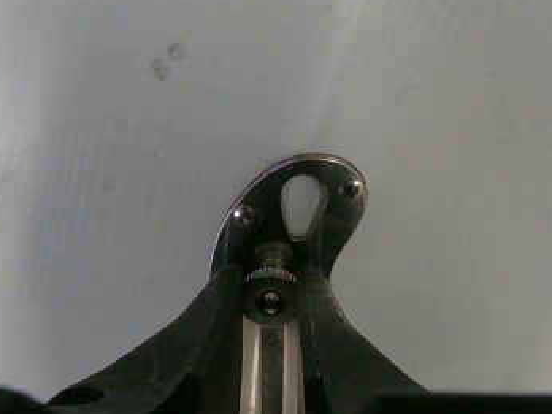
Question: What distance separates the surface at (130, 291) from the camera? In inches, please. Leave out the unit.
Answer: 6.1

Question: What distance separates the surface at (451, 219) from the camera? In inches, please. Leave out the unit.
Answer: 5.9

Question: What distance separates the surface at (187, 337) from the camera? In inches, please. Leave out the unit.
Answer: 3.8

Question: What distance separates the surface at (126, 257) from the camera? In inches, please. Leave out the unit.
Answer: 6.0

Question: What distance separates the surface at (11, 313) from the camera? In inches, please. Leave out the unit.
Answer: 6.2

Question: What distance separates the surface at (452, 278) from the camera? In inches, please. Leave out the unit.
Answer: 6.2

